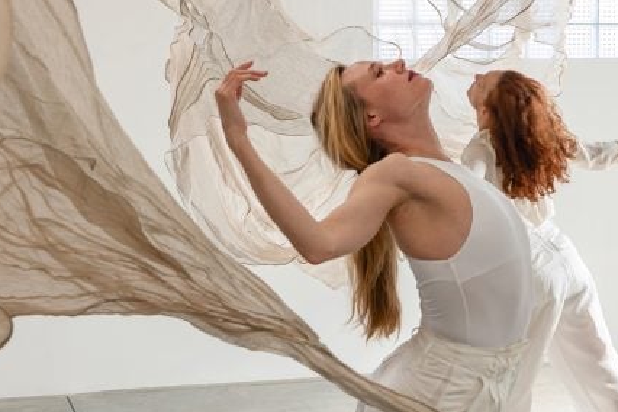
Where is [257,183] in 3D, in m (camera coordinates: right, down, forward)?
(-0.08, -0.03, 2.40)

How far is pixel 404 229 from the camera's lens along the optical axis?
106 inches

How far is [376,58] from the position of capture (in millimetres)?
3237

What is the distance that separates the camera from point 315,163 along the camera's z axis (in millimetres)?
3568

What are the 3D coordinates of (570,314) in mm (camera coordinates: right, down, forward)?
(828, 342, 4861)

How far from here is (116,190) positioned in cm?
167

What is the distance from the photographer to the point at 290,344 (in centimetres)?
185

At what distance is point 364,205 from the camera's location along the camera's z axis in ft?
8.61

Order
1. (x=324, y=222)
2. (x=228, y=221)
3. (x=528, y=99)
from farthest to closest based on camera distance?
(x=528, y=99) → (x=228, y=221) → (x=324, y=222)

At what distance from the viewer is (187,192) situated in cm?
344

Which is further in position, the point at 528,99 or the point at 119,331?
the point at 119,331

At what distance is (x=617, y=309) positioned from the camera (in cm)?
764

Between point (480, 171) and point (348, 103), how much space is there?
170 centimetres

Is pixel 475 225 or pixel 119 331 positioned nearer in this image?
pixel 475 225

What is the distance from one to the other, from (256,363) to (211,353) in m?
0.22

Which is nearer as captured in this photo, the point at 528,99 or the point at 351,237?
the point at 351,237

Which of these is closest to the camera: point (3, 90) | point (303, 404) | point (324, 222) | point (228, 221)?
point (3, 90)

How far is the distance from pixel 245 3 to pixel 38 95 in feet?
5.04

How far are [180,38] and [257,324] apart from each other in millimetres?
1515

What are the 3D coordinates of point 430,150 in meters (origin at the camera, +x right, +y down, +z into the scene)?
(0.23, -0.10, 2.88)

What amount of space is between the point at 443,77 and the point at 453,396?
1.37 meters

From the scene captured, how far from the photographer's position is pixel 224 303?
180 centimetres

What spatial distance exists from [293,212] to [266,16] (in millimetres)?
827
